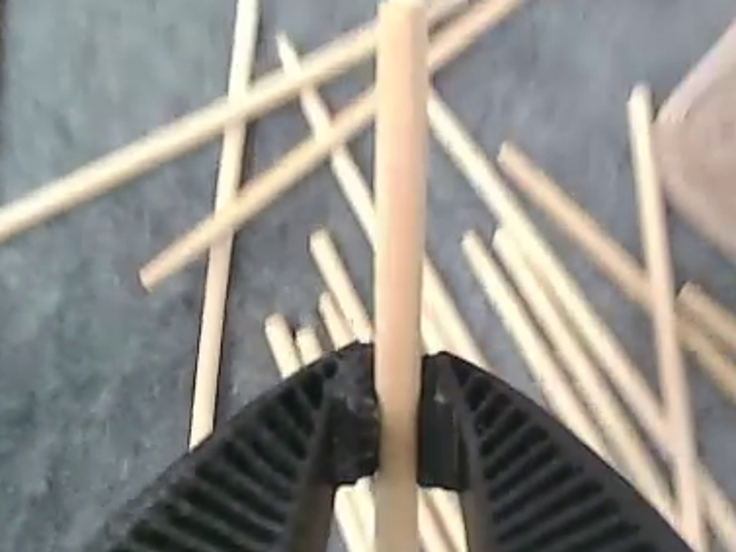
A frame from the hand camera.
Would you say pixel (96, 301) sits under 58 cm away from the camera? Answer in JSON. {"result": true}
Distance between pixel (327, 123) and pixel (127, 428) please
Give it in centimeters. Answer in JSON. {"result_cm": 10.0}
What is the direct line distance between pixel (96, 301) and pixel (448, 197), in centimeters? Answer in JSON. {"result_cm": 10.2}
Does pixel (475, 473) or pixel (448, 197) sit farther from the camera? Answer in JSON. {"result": "pixel (448, 197)"}
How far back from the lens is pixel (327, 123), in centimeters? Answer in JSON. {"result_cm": 24.9}
